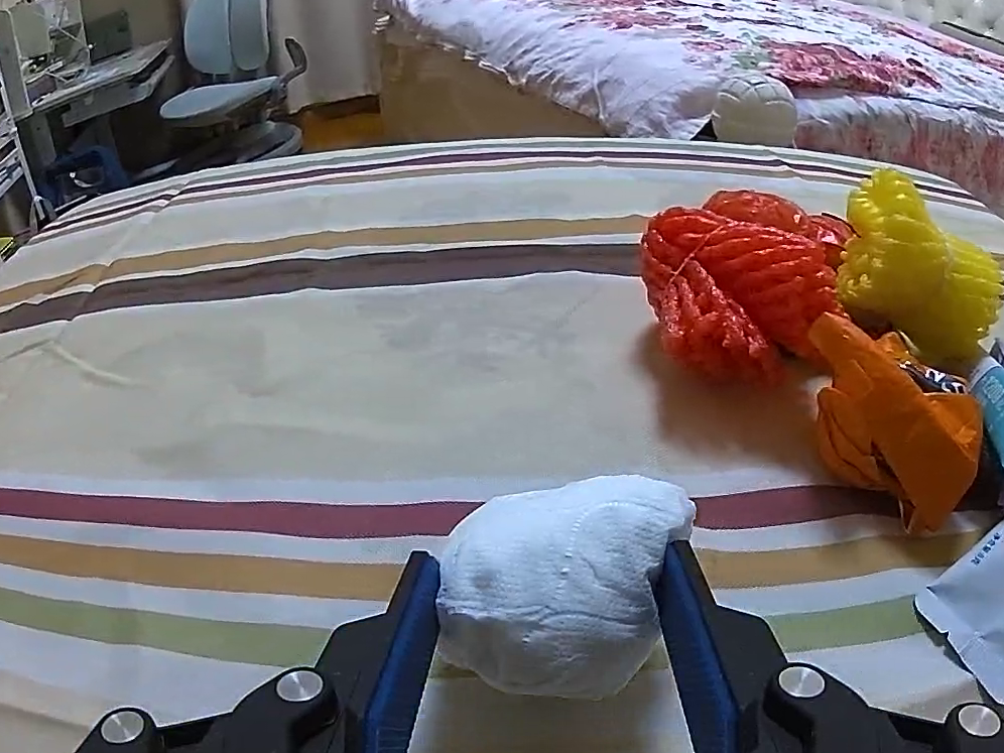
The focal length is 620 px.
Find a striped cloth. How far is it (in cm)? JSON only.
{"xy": [183, 448], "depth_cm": 18.9}
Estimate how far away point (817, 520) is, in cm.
16.8
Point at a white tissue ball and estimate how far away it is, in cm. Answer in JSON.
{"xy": [547, 607], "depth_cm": 10.9}
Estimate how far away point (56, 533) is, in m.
0.16
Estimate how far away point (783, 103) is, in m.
0.54
